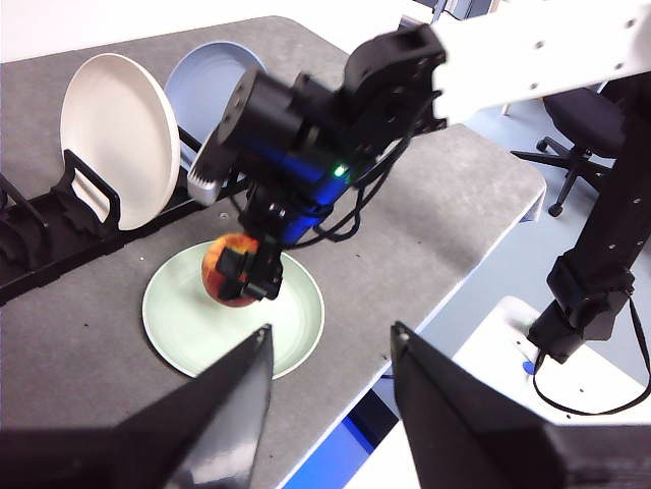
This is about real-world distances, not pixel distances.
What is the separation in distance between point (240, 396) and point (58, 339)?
469mm

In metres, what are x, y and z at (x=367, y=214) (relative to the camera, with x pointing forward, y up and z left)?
(0.726, 0.048, -0.055)

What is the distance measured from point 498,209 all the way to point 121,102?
616mm

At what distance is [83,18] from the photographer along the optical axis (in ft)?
2.77

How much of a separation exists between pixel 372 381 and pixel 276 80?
345 millimetres

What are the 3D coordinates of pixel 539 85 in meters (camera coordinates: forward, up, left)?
(0.334, 0.115, -0.149)

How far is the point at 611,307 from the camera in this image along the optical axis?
53.5 centimetres

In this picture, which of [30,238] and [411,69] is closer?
[411,69]

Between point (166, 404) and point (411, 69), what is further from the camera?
point (411, 69)

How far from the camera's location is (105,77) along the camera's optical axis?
21.54 inches

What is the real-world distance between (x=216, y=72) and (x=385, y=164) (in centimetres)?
37.5

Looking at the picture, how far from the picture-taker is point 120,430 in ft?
0.21

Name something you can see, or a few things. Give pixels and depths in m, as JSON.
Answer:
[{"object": "apple", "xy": [212, 269], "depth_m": 0.469}, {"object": "cream-white plate", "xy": [120, 138], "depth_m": 0.570}, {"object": "green plate", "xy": [184, 321], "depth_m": 0.517}]

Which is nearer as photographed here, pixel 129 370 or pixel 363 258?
pixel 129 370

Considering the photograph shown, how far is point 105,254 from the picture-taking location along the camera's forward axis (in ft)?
1.85

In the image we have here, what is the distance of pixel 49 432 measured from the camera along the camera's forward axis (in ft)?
0.19

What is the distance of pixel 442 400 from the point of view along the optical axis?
0.09m

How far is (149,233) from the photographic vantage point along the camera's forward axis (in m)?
0.60
